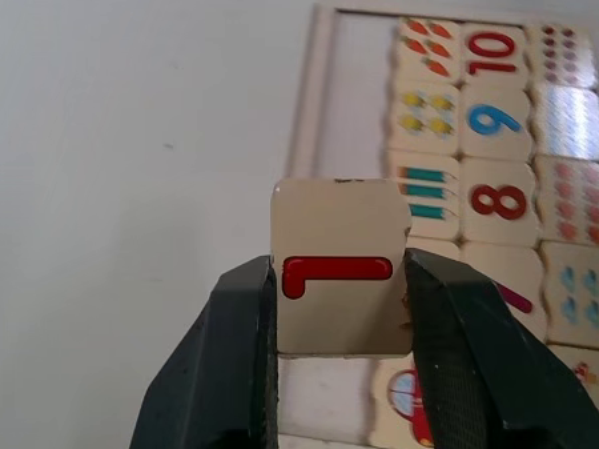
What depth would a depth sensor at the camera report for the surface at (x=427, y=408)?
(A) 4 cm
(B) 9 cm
B
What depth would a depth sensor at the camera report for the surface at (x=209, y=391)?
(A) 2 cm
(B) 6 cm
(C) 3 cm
B
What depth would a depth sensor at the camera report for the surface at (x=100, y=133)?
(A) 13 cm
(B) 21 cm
B
